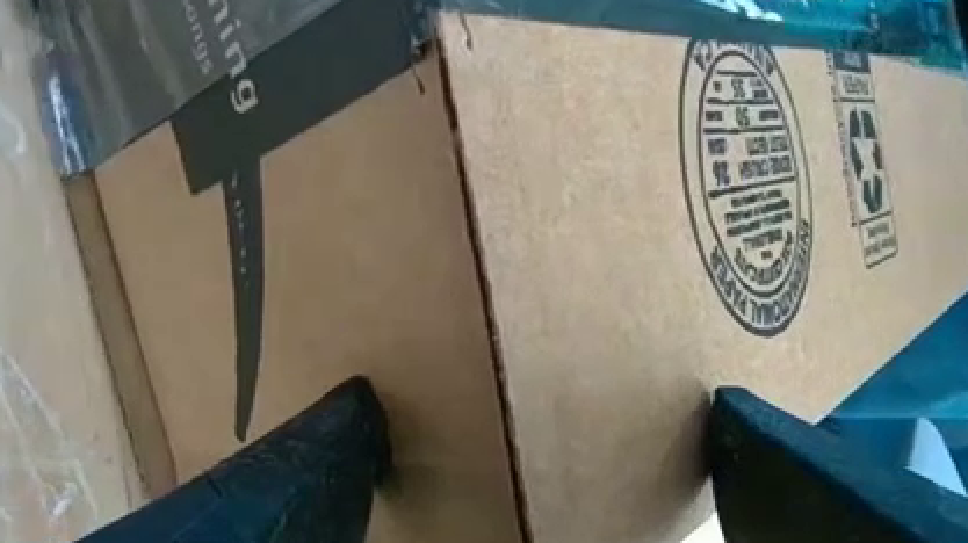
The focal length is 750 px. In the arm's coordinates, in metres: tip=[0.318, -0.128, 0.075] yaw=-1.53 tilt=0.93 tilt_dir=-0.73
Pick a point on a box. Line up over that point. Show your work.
Box: pixel (546, 182)
Where the gripper would land: (526, 428)
Offset right in the picture ≈ -0.017 m, ignoring height (the point only appears right of the landing spot because of the viewpoint)
Offset up in the picture ≈ 0.027 m
Picture right, in the arm's axes = (cos(yaw), sin(yaw)) = (cos(-1.53), sin(-1.53)) = (0.041, -0.999)
Picture up, in the arm's axes = (-sin(yaw), cos(yaw)) = (0.999, 0.041)
Move = offset right × picture right + offset up × picture up = -0.017 × (0.041, -0.999) + 0.027 × (0.999, 0.041) = (0.026, 0.018) m
New position = tip + move = (0.318, -0.128) + (0.026, 0.018) = (0.344, -0.110) m
Distance to move = √(0.026² + 0.018²) = 0.032 m
Lined up before moving (within 0.02 m)? 0.032 ≥ 0.02, so no
